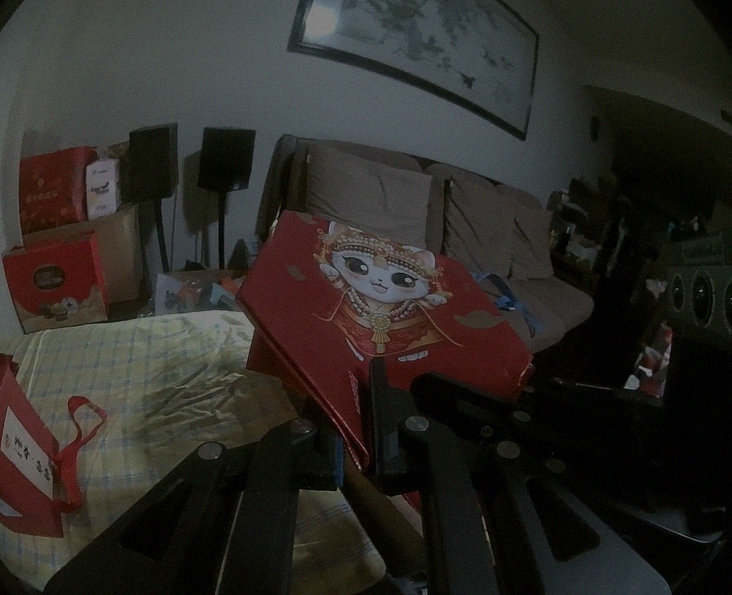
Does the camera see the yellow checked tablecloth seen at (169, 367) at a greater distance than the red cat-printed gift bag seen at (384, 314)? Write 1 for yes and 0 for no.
1
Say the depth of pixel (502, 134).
around 1566 mm
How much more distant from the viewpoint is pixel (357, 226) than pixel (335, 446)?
around 920 mm
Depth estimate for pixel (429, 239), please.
around 1297 mm
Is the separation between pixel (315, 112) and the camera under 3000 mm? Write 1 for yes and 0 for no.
1
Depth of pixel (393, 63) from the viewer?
around 1059 mm
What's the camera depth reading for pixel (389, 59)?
around 1041 mm
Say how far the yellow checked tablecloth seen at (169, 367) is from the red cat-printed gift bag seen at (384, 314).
around 326 mm
